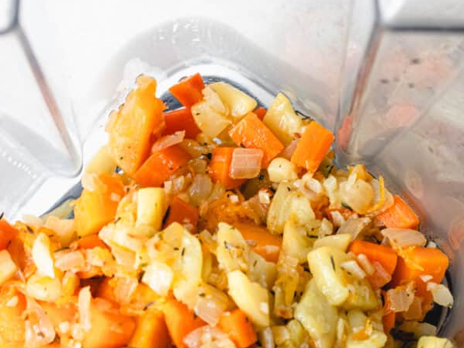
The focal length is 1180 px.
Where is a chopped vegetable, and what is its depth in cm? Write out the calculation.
Position in the image: (256, 137)
Edges: (237, 123), (278, 154)
Size in pixels = √((278 - 237)² + (154 - 123)²) = 51 px
Physical size ≈ 1.5 cm
Depth = focal length · physical size / size in pixels = 1180 · 1.5 / 51 = 34.7 cm
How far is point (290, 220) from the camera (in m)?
0.329
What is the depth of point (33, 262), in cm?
33.2
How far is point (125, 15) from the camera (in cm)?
37.7
